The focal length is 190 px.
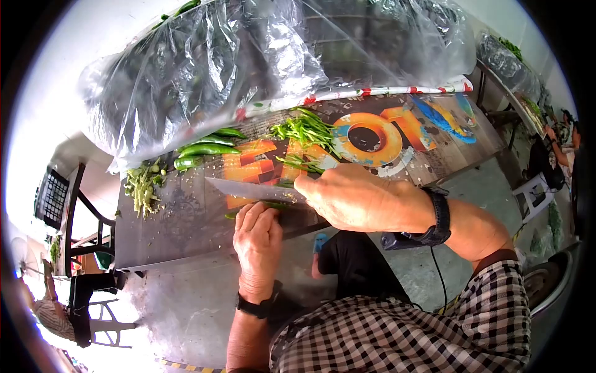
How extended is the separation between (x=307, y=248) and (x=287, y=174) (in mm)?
747

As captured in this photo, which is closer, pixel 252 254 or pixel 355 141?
pixel 252 254

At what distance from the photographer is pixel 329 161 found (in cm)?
33.9

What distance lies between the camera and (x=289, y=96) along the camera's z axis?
0.372m

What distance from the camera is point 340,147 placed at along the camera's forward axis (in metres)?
0.351

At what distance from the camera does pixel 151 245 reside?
30.8 centimetres

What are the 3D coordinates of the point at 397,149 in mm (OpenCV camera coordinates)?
(199, -86, 337)

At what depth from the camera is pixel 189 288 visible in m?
0.966

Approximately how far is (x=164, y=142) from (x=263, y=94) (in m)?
0.234

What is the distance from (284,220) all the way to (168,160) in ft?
1.154

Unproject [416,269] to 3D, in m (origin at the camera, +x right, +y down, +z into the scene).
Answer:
(0.682, 0.441, 0.874)

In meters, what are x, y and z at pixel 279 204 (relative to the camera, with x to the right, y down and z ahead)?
(-0.027, 0.019, 0.300)

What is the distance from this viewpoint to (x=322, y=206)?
0.646ft

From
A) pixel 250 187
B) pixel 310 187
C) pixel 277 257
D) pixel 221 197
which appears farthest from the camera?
pixel 221 197

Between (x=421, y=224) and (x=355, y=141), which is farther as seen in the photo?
(x=355, y=141)

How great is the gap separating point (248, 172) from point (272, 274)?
0.190m

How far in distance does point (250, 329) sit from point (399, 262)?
0.930 meters

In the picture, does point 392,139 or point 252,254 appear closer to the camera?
point 252,254

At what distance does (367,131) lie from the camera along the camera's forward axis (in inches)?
14.20

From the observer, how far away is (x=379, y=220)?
0.169 metres

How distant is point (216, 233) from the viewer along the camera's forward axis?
31.0 centimetres

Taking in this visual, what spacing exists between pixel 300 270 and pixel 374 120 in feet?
2.641

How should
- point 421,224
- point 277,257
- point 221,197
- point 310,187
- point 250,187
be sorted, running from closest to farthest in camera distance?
point 421,224, point 310,187, point 250,187, point 277,257, point 221,197
